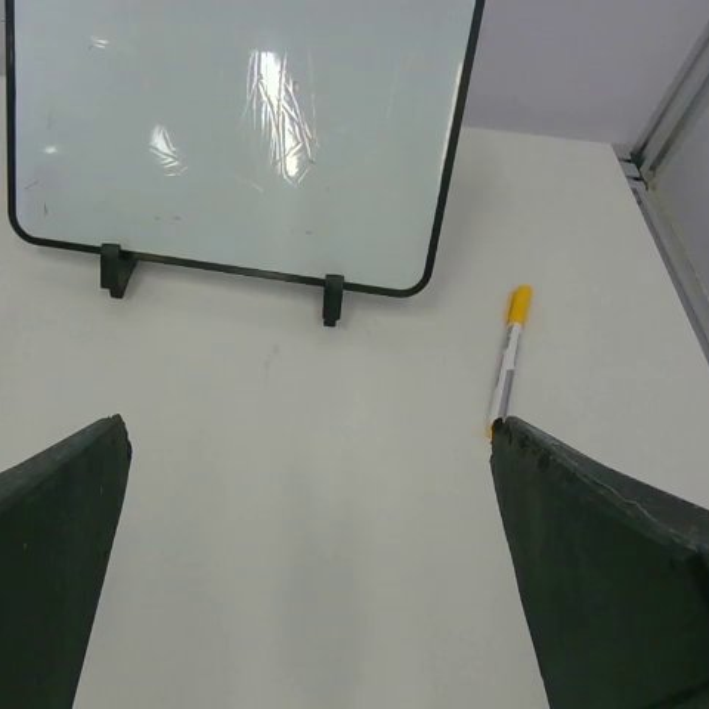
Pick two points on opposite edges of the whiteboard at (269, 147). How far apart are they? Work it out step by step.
Real size ~ 29.6 cm
Edges: (11, 147), (454, 147)
Size in pixels = 454 - 11 = 443 px
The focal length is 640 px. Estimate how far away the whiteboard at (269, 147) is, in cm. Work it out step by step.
Depth = focal length * real size / size in pixels = 640 * 29.6 / 443 = 42.8 cm
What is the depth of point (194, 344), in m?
0.437
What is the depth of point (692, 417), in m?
0.449
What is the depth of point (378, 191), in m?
0.424
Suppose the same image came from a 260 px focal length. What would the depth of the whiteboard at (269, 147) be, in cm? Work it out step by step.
Depth = focal length * real size / size in pixels = 260 * 29.6 / 443 = 17.4 cm
